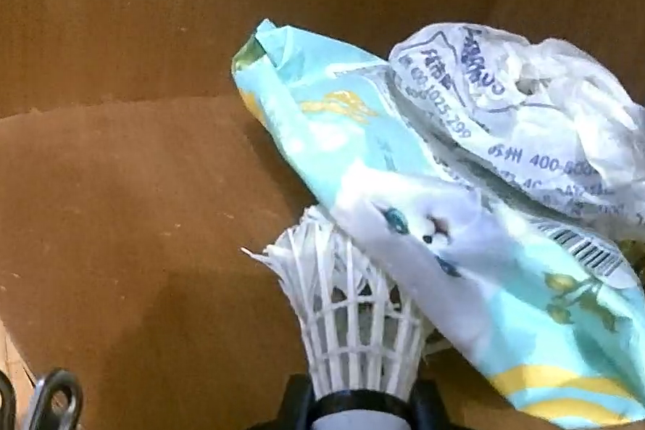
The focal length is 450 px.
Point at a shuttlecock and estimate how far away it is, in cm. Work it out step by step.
Pixel: (366, 344)
Endpoints: (308, 367), (429, 332)
Size in the image = sqrt((429 - 308)**2 + (367 - 332)**2) = 126 px
Real size ~ 3.6 cm
Depth = focal length * real size / size in the image = 450 * 3.6 / 126 = 12.9 cm
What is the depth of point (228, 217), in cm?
17.0
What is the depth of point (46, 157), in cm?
15.4
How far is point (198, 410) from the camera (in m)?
0.110
